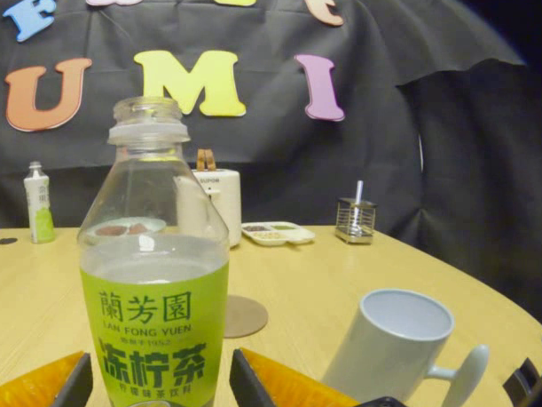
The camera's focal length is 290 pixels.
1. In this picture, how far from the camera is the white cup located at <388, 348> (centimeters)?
around 11.9 cm
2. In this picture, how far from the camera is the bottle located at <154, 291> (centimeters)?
around 8.3 cm
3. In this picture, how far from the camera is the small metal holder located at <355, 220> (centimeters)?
around 66.3 cm
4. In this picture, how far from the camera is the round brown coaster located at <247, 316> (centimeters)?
around 27.9 cm
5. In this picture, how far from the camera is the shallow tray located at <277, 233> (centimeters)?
around 64.0 cm
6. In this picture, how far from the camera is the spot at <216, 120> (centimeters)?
around 82.6 cm
